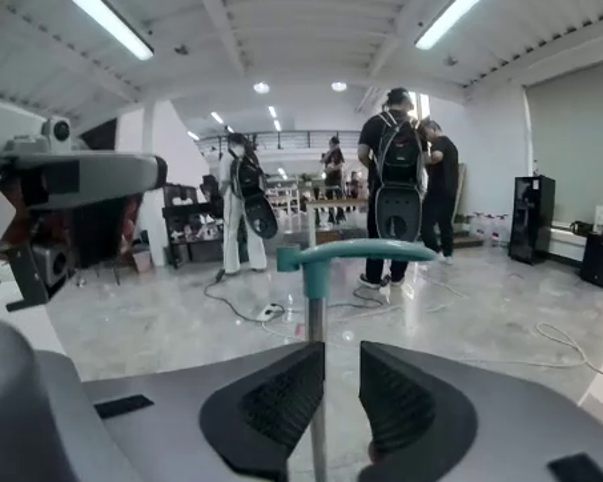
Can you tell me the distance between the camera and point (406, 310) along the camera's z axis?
1.22 metres

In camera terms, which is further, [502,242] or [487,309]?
[502,242]

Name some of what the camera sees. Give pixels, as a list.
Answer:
- thin rod [317, 408]

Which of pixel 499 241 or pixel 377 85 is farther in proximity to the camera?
pixel 377 85

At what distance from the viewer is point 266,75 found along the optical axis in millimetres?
2577

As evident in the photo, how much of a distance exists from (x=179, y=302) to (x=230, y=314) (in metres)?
0.64

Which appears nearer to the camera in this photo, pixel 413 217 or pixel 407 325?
pixel 407 325

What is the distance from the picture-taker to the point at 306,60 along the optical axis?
246.5cm

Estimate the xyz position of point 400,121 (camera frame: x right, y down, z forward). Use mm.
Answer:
(684, -882, 1222)

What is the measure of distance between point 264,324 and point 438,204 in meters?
2.10

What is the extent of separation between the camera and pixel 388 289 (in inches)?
61.64

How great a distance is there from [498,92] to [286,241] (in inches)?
169.35

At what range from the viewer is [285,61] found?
97.90 inches

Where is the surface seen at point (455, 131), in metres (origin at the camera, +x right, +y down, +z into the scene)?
(3.046, -2.310, 3.050)

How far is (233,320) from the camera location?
1.37 m

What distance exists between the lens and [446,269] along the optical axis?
1.80 m

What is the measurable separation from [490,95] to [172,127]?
19.298 feet

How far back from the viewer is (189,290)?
1.96 meters
